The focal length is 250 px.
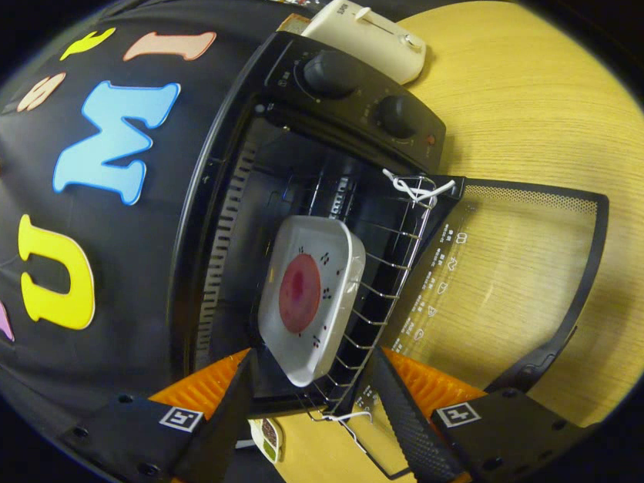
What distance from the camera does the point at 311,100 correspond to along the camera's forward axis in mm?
124

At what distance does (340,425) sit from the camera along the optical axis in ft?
0.697

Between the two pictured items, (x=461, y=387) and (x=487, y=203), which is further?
(x=487, y=203)

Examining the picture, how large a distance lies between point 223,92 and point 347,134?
568mm

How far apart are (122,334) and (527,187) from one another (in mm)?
772

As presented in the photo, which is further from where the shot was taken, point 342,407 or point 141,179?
point 141,179

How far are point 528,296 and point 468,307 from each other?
1.87 inches

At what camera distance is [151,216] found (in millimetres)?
475

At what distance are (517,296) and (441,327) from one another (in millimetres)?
65

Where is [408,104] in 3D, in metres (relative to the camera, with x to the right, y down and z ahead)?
(0.060, -0.111, 0.145)

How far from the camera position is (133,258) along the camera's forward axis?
0.464 meters

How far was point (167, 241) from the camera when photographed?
1.635 ft

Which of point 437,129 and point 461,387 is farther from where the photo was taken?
point 437,129

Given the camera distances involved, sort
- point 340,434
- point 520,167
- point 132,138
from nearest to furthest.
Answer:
point 520,167
point 340,434
point 132,138

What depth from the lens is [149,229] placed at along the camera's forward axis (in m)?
0.476

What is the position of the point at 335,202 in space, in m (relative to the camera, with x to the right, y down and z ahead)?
(0.015, -0.048, 0.271)

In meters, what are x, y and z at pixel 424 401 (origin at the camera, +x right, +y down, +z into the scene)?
(0.044, 0.076, 0.079)

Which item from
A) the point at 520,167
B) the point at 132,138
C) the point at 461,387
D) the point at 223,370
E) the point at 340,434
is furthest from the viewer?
the point at 132,138

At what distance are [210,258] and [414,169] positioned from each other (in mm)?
158

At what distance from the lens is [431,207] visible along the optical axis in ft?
0.492

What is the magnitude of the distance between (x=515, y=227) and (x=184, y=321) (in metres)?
0.225

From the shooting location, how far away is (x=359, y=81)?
0.122 metres

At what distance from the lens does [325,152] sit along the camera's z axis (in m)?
0.170
